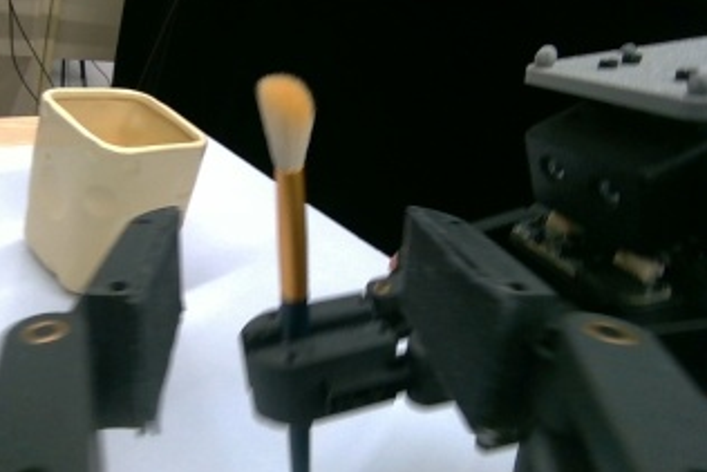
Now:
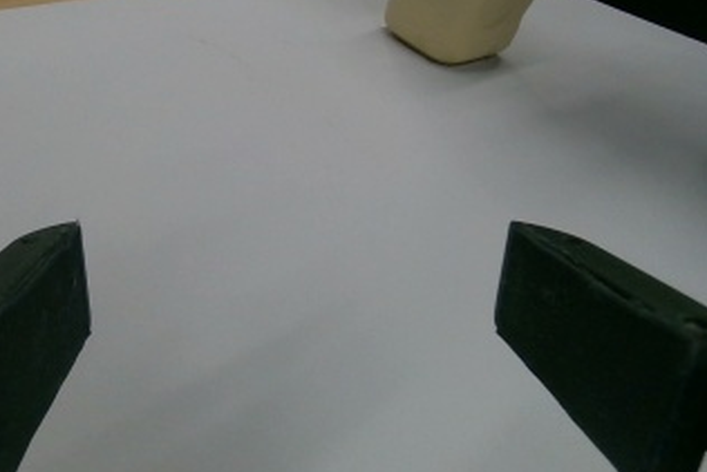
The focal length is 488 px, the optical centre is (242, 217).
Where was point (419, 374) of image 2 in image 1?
out of view
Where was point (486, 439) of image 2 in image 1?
out of view
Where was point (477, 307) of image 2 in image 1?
out of view
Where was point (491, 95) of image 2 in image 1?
hidden
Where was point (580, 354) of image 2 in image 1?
on the gripper
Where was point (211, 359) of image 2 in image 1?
out of view
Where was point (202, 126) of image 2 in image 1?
out of view
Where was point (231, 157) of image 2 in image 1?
out of view
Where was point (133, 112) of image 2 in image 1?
out of view
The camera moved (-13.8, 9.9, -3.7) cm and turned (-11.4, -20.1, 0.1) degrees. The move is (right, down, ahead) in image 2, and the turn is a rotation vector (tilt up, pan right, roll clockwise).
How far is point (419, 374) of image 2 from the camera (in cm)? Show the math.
Same point in image 1: out of view, so can't triangulate
Depth by eye: about 17.8 cm
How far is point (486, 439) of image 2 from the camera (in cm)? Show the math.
Same point in image 1: out of view, so can't triangulate
Depth by eye: about 16.3 cm
